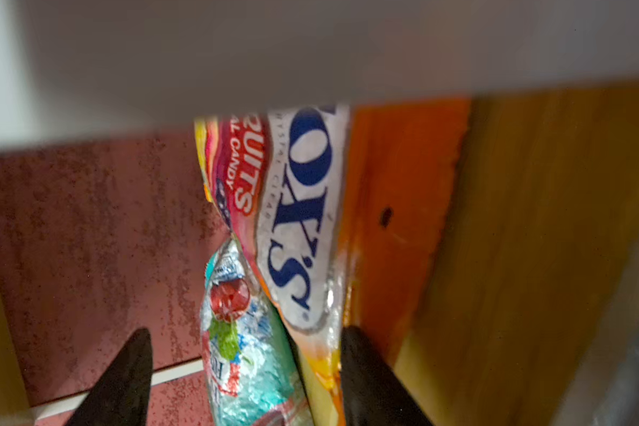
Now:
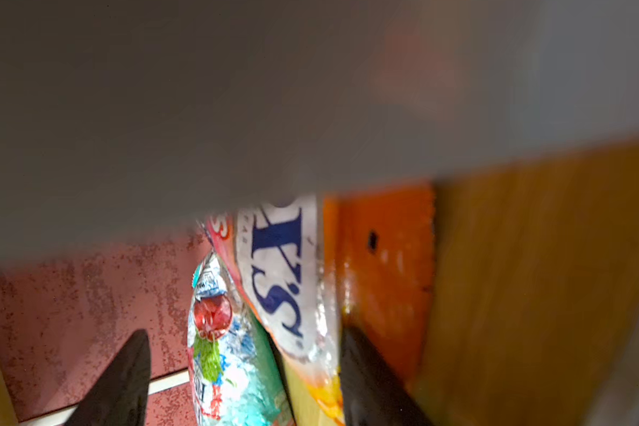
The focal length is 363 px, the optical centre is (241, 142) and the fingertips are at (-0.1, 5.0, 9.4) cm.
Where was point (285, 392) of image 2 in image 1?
[298, 372]
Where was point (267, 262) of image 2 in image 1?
[286, 236]
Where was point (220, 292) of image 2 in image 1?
[238, 276]
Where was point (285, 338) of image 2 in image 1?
[292, 311]
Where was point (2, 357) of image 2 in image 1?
[18, 342]
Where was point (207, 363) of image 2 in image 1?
[225, 343]
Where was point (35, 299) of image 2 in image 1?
[52, 285]
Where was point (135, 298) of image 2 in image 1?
[147, 287]
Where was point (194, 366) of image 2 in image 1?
[210, 347]
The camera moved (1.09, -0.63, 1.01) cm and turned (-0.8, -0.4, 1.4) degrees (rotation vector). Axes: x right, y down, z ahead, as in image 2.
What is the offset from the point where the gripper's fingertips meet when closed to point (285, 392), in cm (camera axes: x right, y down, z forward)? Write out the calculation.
In image 1: (298, 372)
Lens distortion: small
Corrected for the turn = (298, 372) rotated by (0.8, 0.4, -1.4) degrees = (306, 364)
Disparity in y = 364 - 392 = -28 px
Pixels from centre = 364 - 142 = 222 px
Depth = (focal length × move down - pixels from centre × move ahead) / disparity = (363 × (-0.63) - 222 × 1.01) / (-28) = (-228.69 - 224.22) / (-28) = -452.91 / (-28) = 16.2 cm
Right of the camera ≈ 2.0 cm
Down from the camera ≈ 10.5 cm
Offset = (right, down, depth) - fingertips = (2.0, 10.5, 16.2) - (-0.1, 5.0, 9.4) = (2.1, 5.5, 6.8) cm
Between the fingers? no
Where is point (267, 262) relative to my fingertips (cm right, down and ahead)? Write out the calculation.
In image 1: (286, 236)
Lens distortion: small
Corrected for the turn = (286, 236) rotated by (0.8, 0.4, -1.4) degrees = (291, 230)
Disparity in y = 230 - 262 = -32 px
Pixels from centre = 230 - 142 = 88 px
Depth = (focal length × move down - pixels from centre × move ahead) / disparity = (363 × (-0.63) - 88 × 1.01) / (-32) = (-228.69 - 88.88) / (-32) = -317.57 / (-32) = 9.9 cm
Right of the camera ≈ 0.7 cm
Down from the camera ≈ 3.1 cm
Offset = (right, down, depth) - fingertips = (0.7, 3.1, 9.9) - (-0.1, 5.0, 9.4) = (0.8, -1.9, 0.5) cm
Between the fingers? maybe
